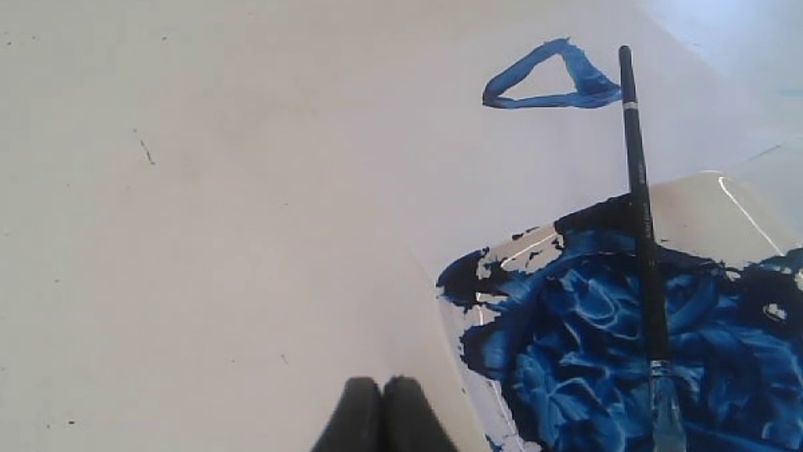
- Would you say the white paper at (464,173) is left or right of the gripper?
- For the white paper at (464,173), it's right.
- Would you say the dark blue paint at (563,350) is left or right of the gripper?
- For the dark blue paint at (563,350), it's right.
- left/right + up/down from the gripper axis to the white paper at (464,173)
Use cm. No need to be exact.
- Shift 6cm right and 4cm down.
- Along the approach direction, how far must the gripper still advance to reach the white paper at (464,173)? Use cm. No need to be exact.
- It's 36cm.
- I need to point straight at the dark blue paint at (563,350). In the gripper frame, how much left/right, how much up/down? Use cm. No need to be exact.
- Go 11cm right and 12cm down.
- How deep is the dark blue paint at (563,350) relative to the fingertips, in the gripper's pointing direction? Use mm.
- Roughly 237mm ahead of the tips.
